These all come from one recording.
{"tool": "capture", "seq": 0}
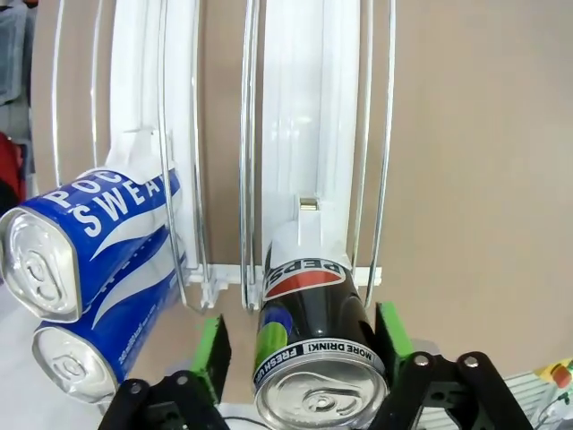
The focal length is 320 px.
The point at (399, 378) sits 91 mm from the camera.
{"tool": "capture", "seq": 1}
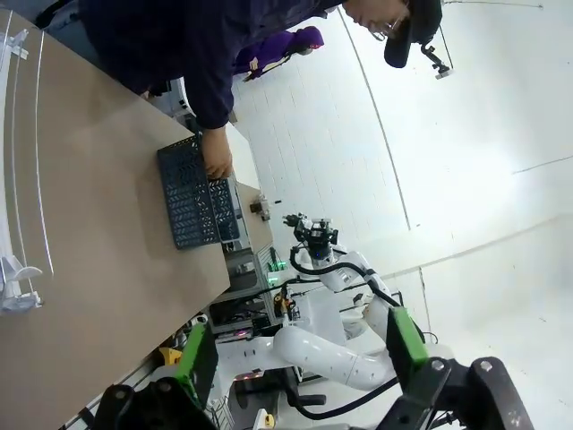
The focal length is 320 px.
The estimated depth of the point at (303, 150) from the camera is 4641 mm.
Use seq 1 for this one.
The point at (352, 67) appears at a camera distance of 4584 mm.
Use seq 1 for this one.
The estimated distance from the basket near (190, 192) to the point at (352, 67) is 4677 mm.
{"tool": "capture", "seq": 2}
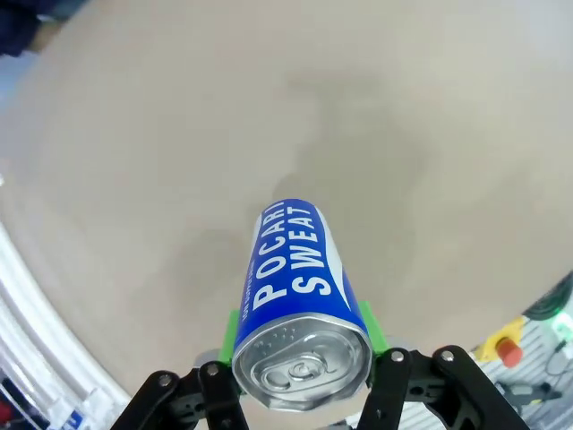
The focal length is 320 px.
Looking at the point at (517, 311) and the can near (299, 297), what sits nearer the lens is the can near (299, 297).
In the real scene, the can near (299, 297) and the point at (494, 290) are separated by 311 mm, point to point.
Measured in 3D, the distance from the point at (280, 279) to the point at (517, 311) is 357 mm.
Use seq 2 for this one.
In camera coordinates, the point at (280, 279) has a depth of 127 mm.
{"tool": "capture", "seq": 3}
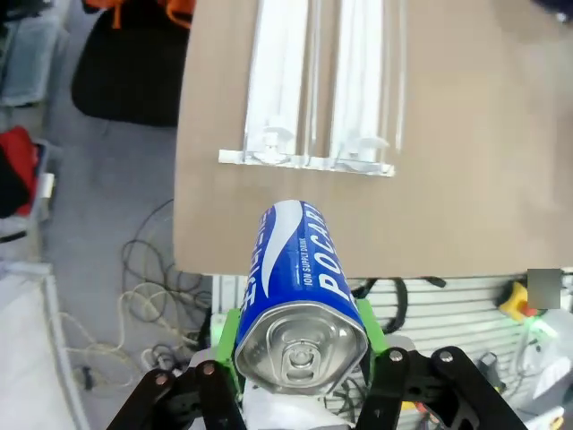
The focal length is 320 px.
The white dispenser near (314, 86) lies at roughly 421 mm from the camera.
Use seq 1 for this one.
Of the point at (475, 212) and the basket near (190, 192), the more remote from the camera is the point at (475, 212).
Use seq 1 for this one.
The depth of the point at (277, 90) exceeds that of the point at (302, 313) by 1720 mm.
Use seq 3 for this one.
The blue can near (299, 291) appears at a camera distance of 116 mm.
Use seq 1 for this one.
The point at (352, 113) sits 4565 mm from the camera.
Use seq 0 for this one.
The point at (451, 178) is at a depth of 236 mm.
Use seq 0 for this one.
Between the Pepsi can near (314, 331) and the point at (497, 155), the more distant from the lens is the point at (497, 155).
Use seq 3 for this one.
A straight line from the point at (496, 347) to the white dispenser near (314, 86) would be 822 mm long.
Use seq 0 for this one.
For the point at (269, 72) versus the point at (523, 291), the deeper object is the point at (523, 291).
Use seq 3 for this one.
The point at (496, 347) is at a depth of 742 mm.
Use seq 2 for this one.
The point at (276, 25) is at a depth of 257 mm.
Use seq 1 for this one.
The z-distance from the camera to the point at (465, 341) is 4124 mm.
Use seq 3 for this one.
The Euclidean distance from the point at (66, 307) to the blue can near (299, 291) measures 1652 mm.
